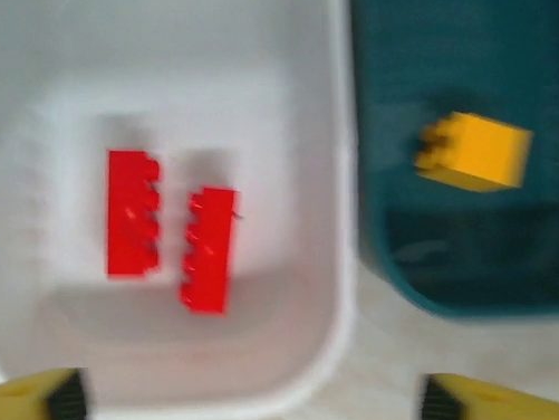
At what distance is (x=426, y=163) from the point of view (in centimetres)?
26.3

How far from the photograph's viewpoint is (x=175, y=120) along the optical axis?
0.818 feet

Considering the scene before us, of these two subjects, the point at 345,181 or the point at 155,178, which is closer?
the point at 345,181

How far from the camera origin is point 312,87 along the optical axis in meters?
0.239

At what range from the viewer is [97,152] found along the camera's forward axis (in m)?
0.240

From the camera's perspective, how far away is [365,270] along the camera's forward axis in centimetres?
26.6

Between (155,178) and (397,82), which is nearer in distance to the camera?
(155,178)

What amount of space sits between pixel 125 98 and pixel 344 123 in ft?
0.414

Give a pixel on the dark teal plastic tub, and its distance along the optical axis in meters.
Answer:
(381, 251), 0.199 meters

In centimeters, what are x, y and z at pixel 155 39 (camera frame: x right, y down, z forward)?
(-7.0, -9.7, 25.0)

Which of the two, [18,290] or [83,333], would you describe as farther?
[83,333]

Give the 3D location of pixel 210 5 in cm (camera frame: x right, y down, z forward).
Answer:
(-4.0, -11.8, 25.6)

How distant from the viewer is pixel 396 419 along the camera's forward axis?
0.863ft

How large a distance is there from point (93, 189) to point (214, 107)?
0.271ft

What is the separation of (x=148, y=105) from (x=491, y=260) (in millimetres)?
225

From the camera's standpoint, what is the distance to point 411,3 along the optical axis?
281mm

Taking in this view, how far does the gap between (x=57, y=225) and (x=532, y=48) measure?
30.8 cm

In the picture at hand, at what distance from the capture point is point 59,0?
9.20 inches
